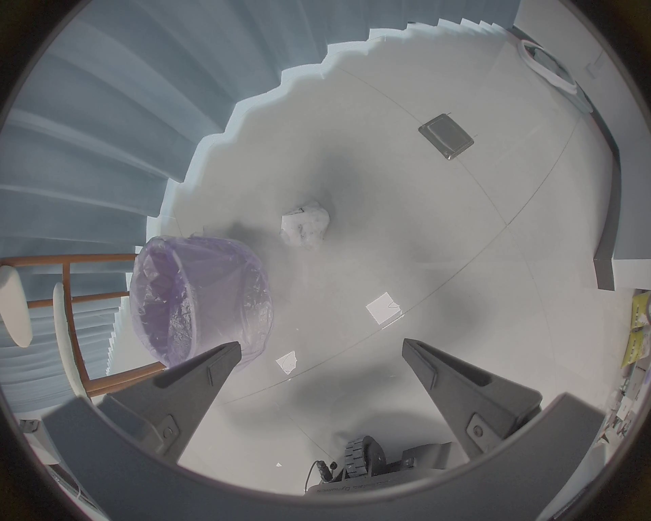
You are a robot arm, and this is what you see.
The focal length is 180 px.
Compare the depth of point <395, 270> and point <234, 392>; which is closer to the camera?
point <395, 270>
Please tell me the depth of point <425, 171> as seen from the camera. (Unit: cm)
35.3
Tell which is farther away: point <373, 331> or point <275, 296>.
point <275, 296>
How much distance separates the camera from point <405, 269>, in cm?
36.3
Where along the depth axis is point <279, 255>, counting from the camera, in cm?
42.9
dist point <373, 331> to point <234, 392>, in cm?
51.2
